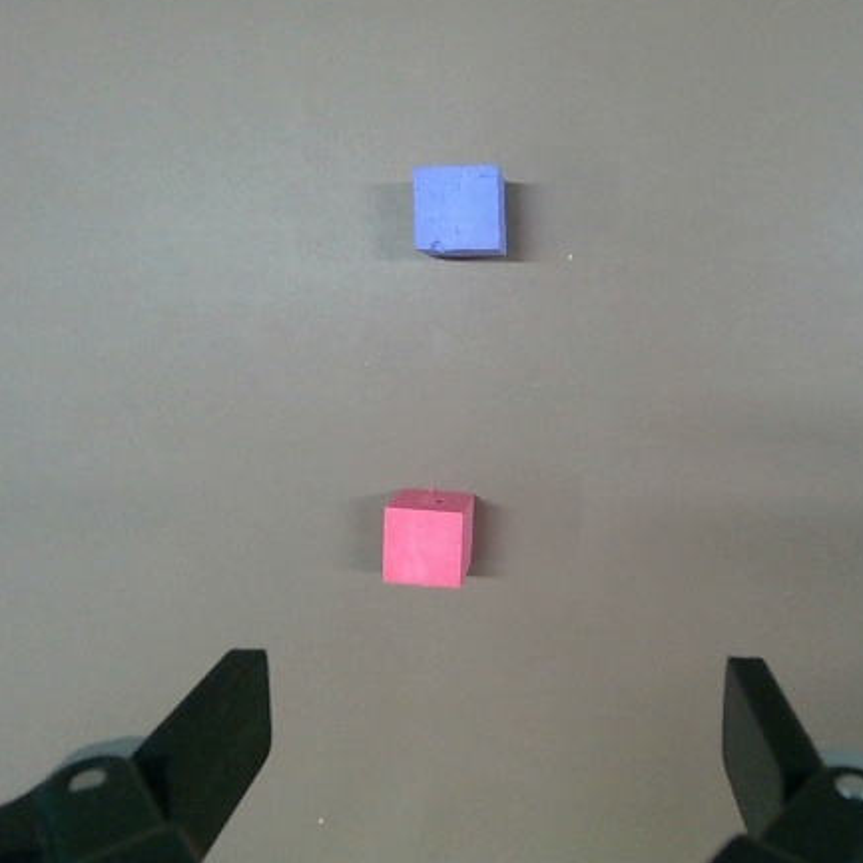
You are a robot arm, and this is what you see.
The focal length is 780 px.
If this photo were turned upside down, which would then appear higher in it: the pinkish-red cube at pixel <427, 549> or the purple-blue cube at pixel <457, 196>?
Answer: the pinkish-red cube
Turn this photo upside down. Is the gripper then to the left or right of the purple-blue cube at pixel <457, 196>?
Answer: left
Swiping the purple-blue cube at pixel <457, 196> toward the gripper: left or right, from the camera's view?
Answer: right
